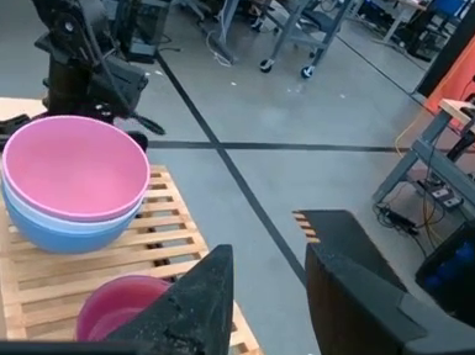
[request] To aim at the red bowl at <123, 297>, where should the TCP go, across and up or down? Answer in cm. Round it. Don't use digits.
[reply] Left: twelve centimetres, then down: eighteen centimetres
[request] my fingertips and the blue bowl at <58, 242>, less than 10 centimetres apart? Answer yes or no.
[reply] No
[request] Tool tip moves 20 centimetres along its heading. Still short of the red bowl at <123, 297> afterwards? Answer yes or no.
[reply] Yes
